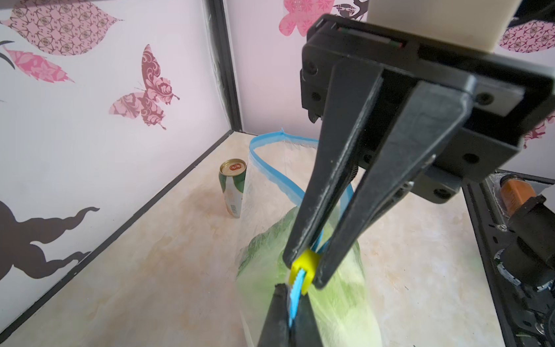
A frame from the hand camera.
The camera is separated from the spot at pixel <299, 331> by 0.07 metres.
The image puts the spot at pixel <527, 341> at a depth of 0.31 metres.
The spot at pixel <424, 263> lies at roughly 0.40 metres from the camera.
The spot at pixel <364, 99> is at a depth of 0.08 metres.
In this image, the depth of the spot at pixel <90, 8> is roughly 0.41 metres.
The distance from the camera to the spot at pixel <133, 261> is 0.45 metres.
